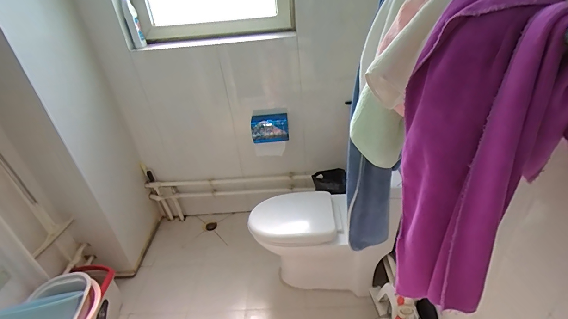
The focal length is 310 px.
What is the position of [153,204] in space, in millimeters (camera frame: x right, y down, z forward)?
(-853, 294, 2018)

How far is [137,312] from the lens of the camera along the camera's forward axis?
5.045 ft

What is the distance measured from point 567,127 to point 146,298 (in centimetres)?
178.6

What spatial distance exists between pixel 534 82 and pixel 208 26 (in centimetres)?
146.6

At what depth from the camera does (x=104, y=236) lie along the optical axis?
1645mm

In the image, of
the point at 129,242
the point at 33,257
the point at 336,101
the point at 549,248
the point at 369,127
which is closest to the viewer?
the point at 369,127

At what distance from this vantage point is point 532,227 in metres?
0.95

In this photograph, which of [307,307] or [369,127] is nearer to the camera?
[369,127]

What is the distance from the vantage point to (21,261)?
1.26 metres

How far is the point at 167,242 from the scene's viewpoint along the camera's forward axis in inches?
73.46

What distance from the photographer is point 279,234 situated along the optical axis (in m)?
1.38

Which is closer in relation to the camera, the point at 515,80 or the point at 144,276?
the point at 515,80

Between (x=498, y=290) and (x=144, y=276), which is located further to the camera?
(x=144, y=276)

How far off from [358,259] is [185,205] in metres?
1.18

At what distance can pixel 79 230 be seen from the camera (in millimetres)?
1588

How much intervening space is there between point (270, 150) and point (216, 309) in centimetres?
85.0

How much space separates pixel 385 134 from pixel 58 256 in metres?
1.66

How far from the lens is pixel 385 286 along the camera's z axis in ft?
4.01

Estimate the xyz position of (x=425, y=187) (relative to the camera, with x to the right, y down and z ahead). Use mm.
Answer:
(195, 38, 427)

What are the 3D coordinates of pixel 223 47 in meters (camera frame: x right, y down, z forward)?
(-0.322, -0.598, 1.647)

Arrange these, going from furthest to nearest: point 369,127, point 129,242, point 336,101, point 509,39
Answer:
point 129,242 → point 336,101 → point 369,127 → point 509,39

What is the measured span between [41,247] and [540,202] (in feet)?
6.07

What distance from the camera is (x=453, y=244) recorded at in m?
0.41
